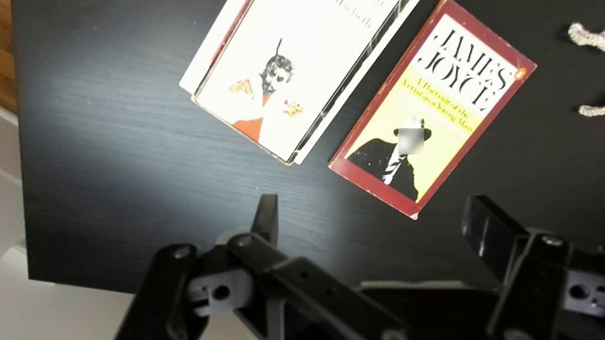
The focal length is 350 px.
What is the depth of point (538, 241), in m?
0.12
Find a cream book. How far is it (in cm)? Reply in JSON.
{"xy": [309, 61], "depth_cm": 31.8}
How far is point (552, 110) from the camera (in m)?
0.34
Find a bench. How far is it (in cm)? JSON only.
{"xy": [331, 222], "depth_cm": 37.6}
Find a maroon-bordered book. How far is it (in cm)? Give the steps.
Pixel: (433, 113)
Edges: (376, 197), (491, 30)
Apparent size = sqrt((491 - 376)^2 + (197 - 30)^2) = 203 px
Physical size ≈ 18.5 cm
Distance = focal length * physical size / apparent size = 350 * 18.5 / 203 = 31.9 cm
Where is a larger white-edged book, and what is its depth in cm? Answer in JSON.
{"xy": [205, 54], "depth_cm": 31.8}
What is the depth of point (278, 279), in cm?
8.9
